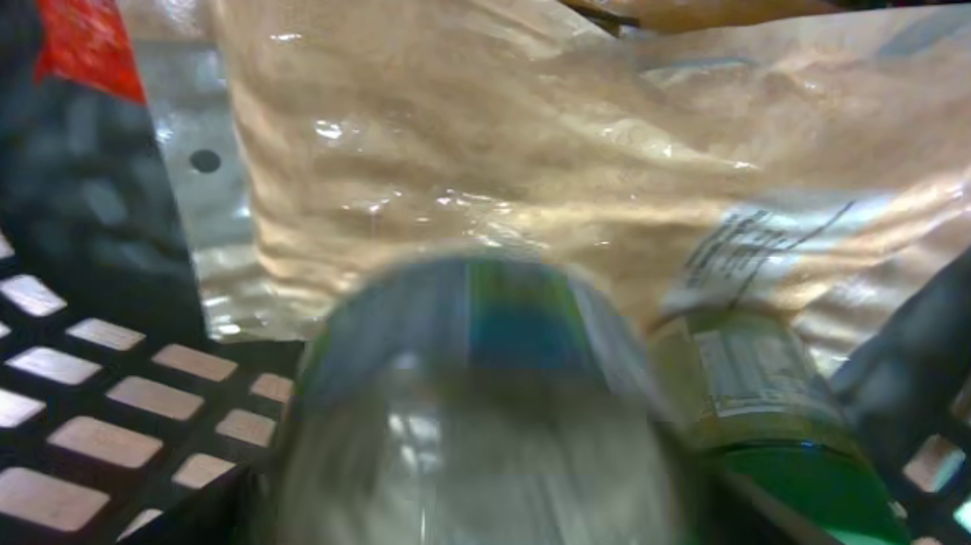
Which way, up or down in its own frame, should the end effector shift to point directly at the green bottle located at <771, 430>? It's down in the gripper's frame.
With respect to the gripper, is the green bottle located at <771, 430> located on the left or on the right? Right, no doubt.
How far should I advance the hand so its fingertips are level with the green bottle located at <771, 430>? That'd be 44 mm.
